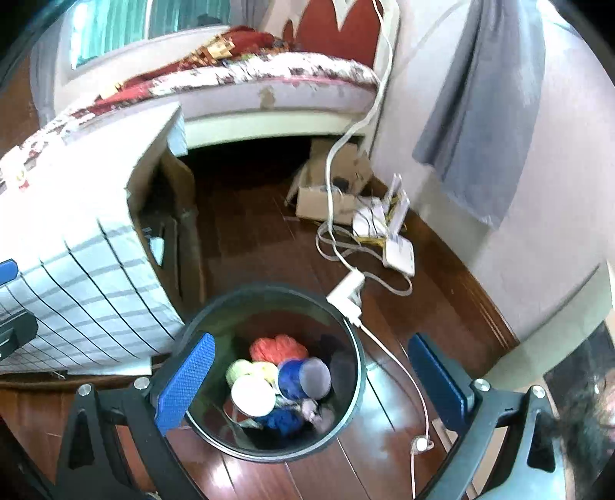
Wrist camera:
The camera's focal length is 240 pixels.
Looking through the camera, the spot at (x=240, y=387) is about 32.6 cm away.
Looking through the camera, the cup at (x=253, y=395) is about 33.0 cm away.
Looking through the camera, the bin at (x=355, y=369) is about 26.7 cm away.
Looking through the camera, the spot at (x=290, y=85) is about 59.0 cm away.
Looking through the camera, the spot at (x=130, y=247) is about 16.7 cm away.
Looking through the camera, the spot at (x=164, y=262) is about 53.0 cm away.
